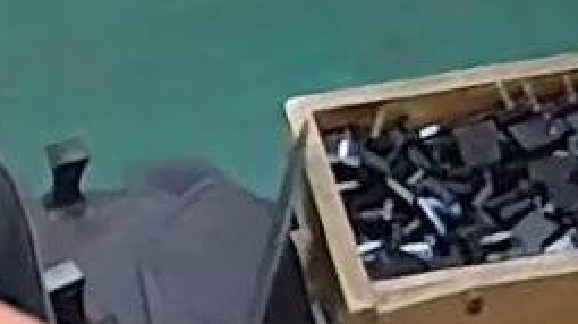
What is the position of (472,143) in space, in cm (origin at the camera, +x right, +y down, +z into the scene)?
(9.8, -1.0, 71.3)

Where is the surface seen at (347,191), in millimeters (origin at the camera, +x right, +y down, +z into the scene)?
(30, 15, 690)

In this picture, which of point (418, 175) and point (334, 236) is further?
point (418, 175)

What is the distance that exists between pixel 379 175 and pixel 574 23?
0.670ft

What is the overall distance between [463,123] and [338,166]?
7.6cm

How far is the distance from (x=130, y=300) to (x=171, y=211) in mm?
68

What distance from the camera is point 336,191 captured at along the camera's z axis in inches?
26.30

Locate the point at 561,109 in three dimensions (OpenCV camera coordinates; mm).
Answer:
(146, -28, 720)

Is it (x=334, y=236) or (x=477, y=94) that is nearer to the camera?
(x=334, y=236)

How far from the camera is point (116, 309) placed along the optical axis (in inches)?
25.48

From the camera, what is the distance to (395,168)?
705 mm

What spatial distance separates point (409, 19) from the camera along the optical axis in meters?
0.912

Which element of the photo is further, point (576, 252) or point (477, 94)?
point (477, 94)

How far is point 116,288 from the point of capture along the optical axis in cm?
65.5

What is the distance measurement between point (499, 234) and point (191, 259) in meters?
0.156

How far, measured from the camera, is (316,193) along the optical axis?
66.9 centimetres

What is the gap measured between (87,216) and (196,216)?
58 millimetres

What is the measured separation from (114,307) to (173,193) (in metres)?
0.091

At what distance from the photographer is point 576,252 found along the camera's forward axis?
62.9cm

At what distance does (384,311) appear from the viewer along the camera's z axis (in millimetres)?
615

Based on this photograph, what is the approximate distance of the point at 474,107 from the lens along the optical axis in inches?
28.33
